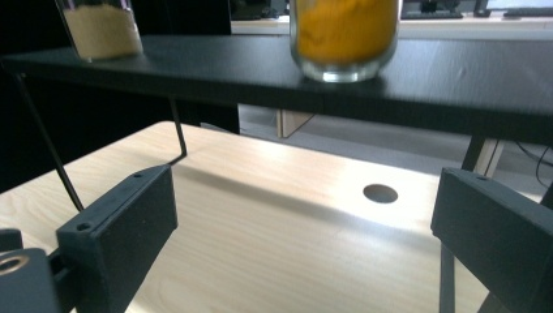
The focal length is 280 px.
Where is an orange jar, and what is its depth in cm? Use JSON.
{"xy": [346, 34], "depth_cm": 13.5}
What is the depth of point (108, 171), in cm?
44.7
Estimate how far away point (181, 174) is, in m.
0.43
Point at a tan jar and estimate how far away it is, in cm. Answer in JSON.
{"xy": [101, 26], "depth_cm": 24.2}
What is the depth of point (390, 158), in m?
1.46
